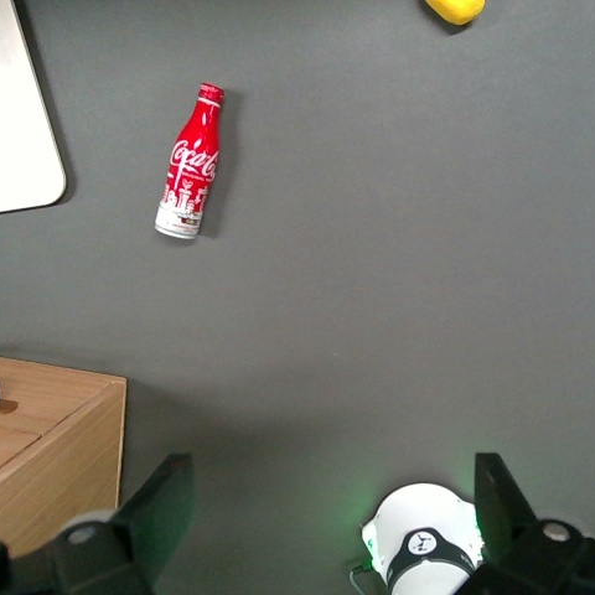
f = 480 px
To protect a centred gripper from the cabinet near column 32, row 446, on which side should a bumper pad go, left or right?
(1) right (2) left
2

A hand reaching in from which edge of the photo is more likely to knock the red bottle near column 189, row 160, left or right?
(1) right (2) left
2

